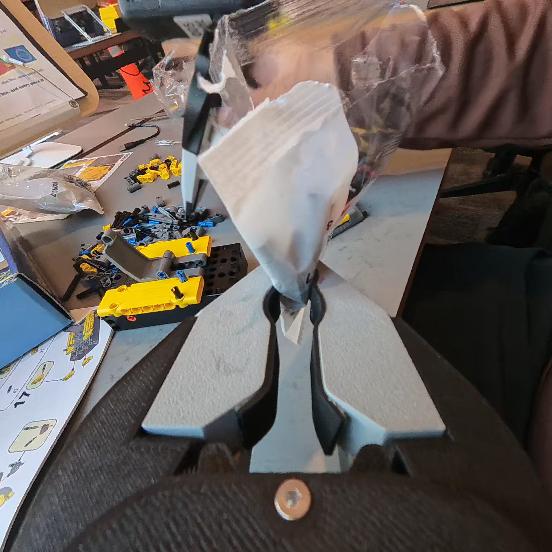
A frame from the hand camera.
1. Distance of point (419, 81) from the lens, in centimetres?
Its depth is about 9.7 cm.
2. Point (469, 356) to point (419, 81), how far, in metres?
~0.252 m
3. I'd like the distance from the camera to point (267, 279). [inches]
Point (267, 279) sits about 4.4 in away.
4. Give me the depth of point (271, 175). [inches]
The camera is 3.1 in from point (271, 175).
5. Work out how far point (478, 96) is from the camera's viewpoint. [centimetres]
It's 22.0 cm away.
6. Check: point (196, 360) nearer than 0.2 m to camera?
Yes.
